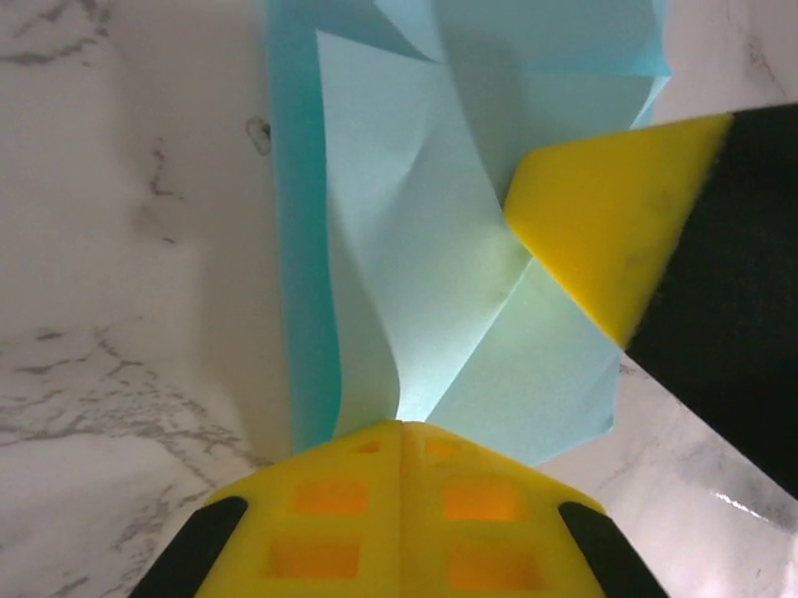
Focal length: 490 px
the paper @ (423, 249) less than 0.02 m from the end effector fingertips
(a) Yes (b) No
(b)
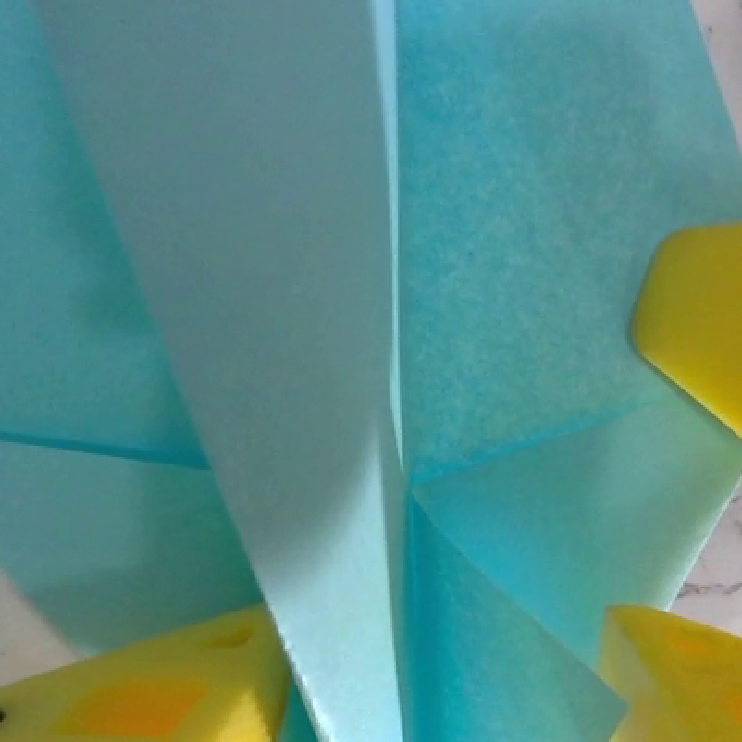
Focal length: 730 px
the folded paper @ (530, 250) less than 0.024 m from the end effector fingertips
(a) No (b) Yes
(a)
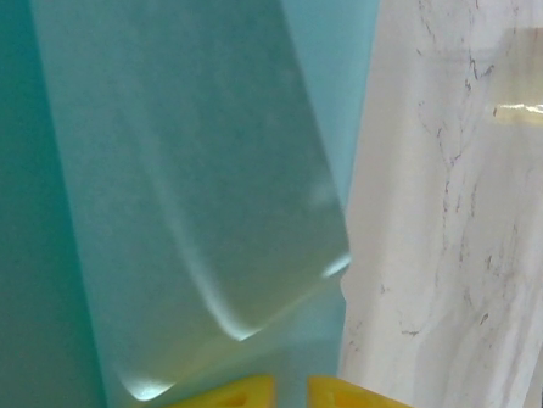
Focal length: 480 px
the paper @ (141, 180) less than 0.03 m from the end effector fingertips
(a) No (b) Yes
(a)
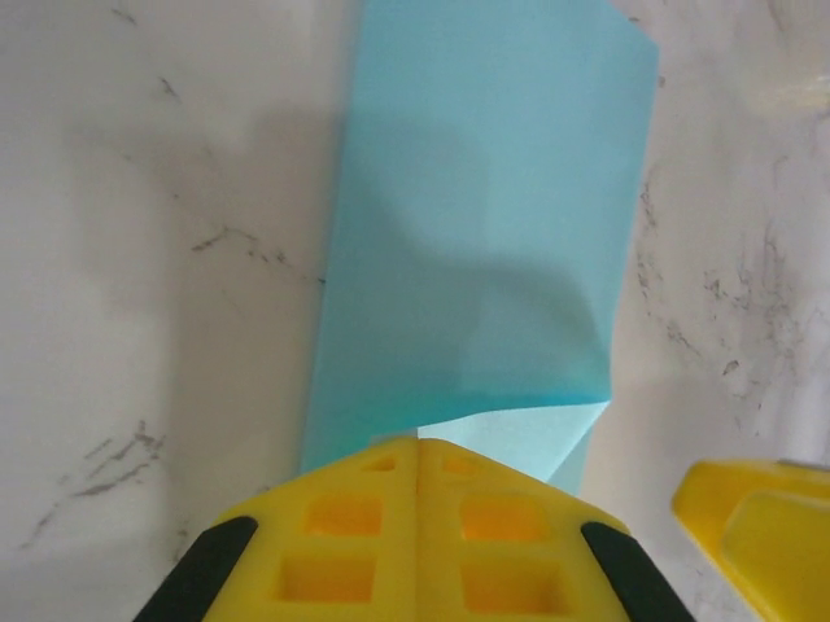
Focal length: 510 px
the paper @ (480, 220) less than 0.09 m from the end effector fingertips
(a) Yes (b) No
(a)
